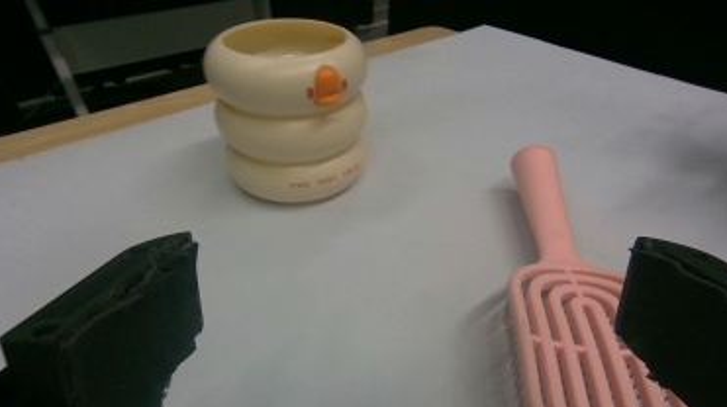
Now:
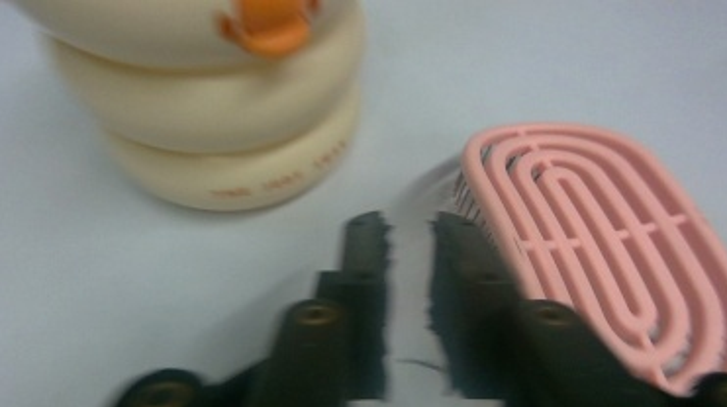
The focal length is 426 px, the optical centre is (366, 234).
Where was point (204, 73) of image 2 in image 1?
[296, 117]
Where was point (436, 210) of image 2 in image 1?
[413, 203]
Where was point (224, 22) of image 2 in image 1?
[309, 91]
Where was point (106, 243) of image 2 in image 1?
[227, 220]
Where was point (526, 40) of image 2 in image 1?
[467, 125]
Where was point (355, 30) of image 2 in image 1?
[363, 105]
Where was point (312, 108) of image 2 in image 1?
[343, 139]
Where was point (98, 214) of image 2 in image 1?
[221, 208]
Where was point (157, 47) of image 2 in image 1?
[280, 103]
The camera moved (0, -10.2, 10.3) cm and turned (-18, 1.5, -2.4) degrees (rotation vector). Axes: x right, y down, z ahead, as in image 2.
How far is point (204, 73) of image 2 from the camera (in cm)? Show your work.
Same point in image 1: (296, 117)
Lens distortion: small
With the camera's turn undone = (296, 117) rotated by (18, -1.5, 2.4) degrees = (281, -51)
Disparity in y = -51 - 73 = -124 px
Pixels from centre = -51 - 234 = -285 px
Depth = (focal length * move down - pixels from centre * move ahead) / disparity = (426 * (-10.2) - (-285) * 10.3) / (-124) = (-4345.2 - (-2935.5)) / (-124) = -1409.7 / (-124) = 11.4 cm
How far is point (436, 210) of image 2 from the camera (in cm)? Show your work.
Same point in image 1: (413, 203)
Lens distortion: small
With the camera's turn undone = (413, 203) rotated by (18, -1.5, 2.4) degrees = (409, 63)
Disparity in y = 63 - 210 = -147 px
Pixels from centre = 63 - 234 = -171 px
Depth = (focal length * move down - pixels from centre * move ahead) / disparity = (426 * (-10.2) - (-171) * 10.3) / (-147) = (-4345.2 - (-1761.3)) / (-147) = -2583.9 / (-147) = 17.6 cm
